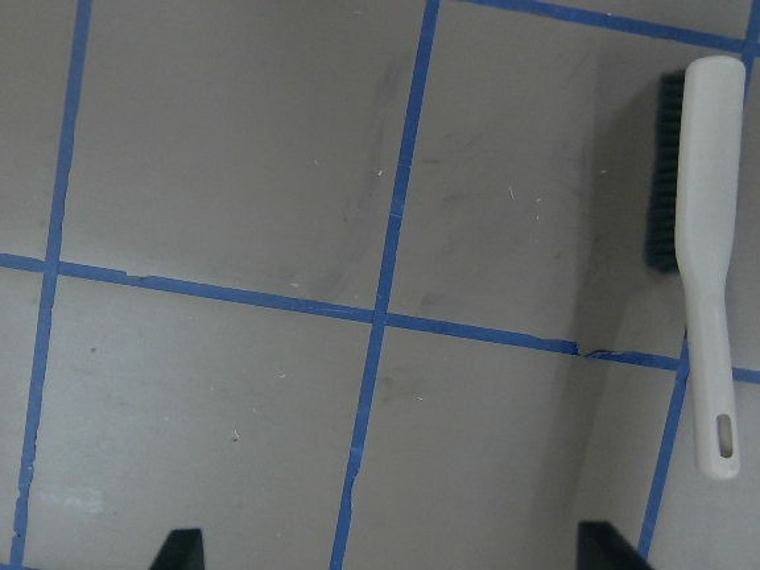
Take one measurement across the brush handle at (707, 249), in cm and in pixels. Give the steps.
Actual size ≈ 26.9 cm
Edges: (704, 472), (711, 57)
Apparent size = sqrt((711 - 704)^2 + (472 - 57)^2) = 415 px
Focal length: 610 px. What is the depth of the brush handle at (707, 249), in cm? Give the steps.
Distance = focal length * actual size / apparent size = 610 * 26.9 / 415 = 39.5 cm
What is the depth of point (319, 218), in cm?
45.2
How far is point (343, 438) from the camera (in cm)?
47.0
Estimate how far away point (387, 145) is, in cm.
44.7
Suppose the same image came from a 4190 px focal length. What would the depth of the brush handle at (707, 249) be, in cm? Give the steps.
Distance = focal length * actual size / apparent size = 4190 * 26.9 / 415 = 271.6 cm
